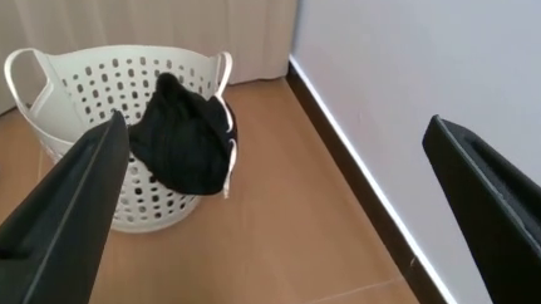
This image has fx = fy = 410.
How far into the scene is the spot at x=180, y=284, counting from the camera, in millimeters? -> 910 millimeters
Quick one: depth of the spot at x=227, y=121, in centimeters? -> 76.8 centimeters
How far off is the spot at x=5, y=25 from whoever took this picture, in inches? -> 41.8 inches
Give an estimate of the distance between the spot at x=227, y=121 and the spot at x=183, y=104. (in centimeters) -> 8.8 centimeters
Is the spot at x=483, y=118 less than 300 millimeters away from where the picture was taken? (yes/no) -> No
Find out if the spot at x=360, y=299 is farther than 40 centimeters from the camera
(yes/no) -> Yes
